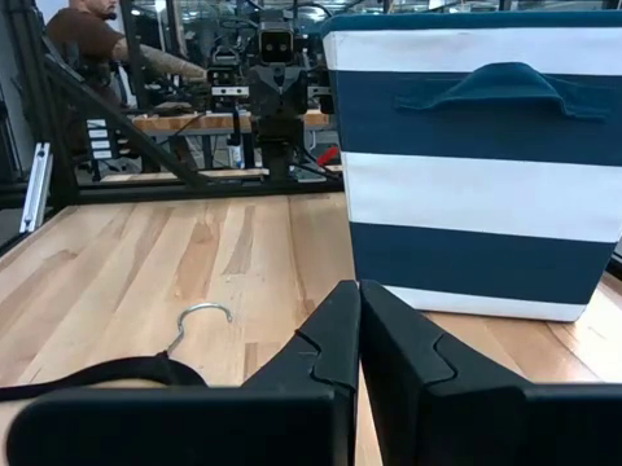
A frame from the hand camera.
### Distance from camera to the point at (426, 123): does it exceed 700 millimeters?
No.

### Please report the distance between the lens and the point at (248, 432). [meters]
0.035 meters.

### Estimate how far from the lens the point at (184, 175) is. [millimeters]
728 millimeters.

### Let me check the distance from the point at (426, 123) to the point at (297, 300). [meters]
0.215 meters.

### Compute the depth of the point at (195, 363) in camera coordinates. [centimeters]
34.9 centimeters.

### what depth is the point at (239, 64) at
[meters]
0.590 meters.

